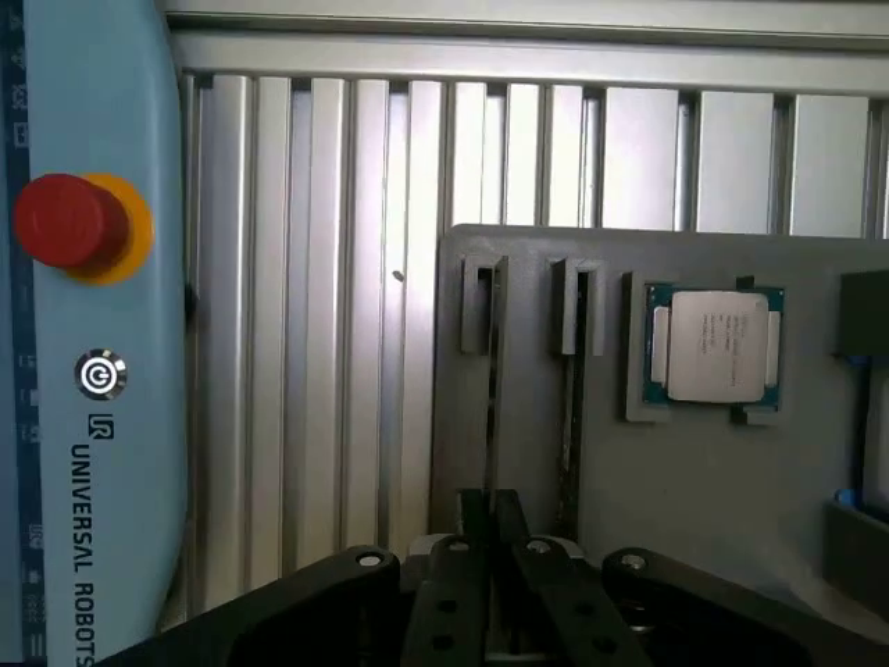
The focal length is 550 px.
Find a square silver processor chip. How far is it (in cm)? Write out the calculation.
Position in the image: (717, 327)
Edge pixels: (715, 402), (721, 291)
Apparent size = sqrt((721 - 715)^2 + (402 - 291)^2) = 111 px
Actual size: about 4.2 cm
Distance from the camera = focal length * actual size / apparent size = 550 * 4.2 / 111 = 20.8 cm
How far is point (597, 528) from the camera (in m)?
0.22
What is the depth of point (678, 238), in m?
0.22
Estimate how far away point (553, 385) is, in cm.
22.0
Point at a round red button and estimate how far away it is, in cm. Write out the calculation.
Position in the image: (72, 225)
Edge pixels: (71, 175), (71, 267)
Apparent size = 267 - 175 = 92 px
Actual size: about 2.7 cm
Distance from the camera = focal length * actual size / apparent size = 550 * 2.7 / 92 = 16.1 cm
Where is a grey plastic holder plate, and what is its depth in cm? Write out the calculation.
Position in the image: (717, 492)
Edge pixels: (435, 416), (853, 434)
Apparent size = sqrt((853 - 435)^2 + (434 - 416)^2) = 418 px
Actual size: about 17.1 cm
Distance from the camera = focal length * actual size / apparent size = 550 * 17.1 / 418 = 22.5 cm
